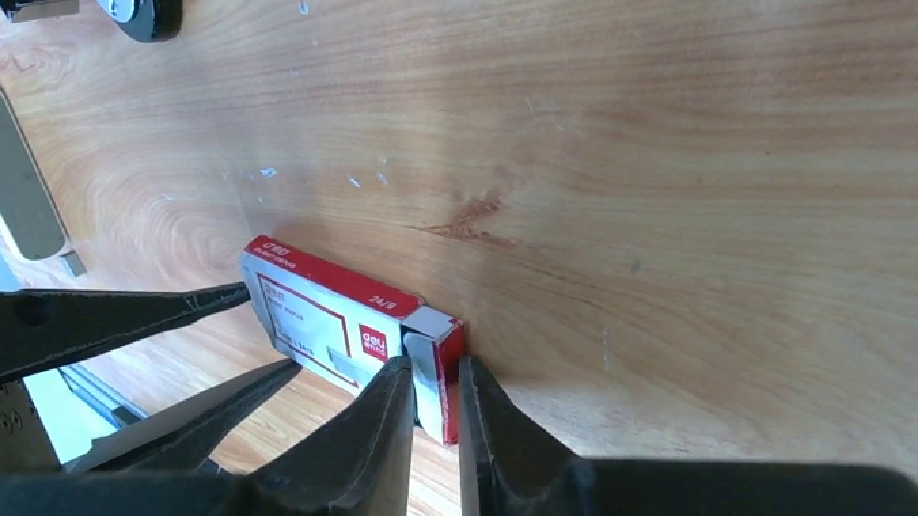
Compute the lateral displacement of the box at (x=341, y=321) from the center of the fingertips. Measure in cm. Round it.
left: 2 cm
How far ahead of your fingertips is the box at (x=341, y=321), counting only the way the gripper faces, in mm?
17 mm
